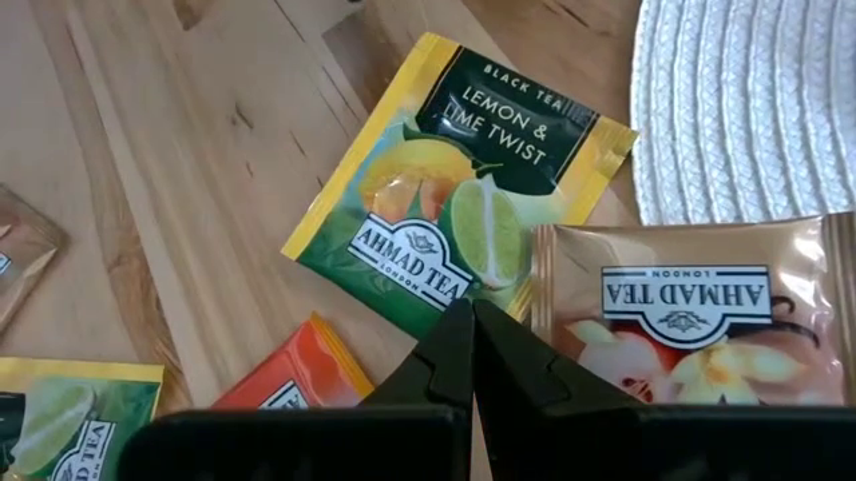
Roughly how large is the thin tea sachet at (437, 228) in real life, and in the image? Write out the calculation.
Physical span ~ 7.5 cm
Edge pixels: (382, 314), (532, 82)
Apparent span = sqrt((532 - 382)**2 + (314 - 82)**2) = 276 px
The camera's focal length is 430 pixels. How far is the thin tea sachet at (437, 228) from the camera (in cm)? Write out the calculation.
Distance from the camera = focal length * physical span / apparent span = 430 * 7.5 / 276 = 11.7 cm
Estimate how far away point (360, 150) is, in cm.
12.8
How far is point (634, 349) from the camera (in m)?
0.10
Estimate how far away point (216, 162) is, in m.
0.14
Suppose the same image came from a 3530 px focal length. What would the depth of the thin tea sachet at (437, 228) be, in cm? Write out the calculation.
Distance from the camera = focal length * physical span / apparent span = 3530 * 7.5 / 276 = 95.9 cm
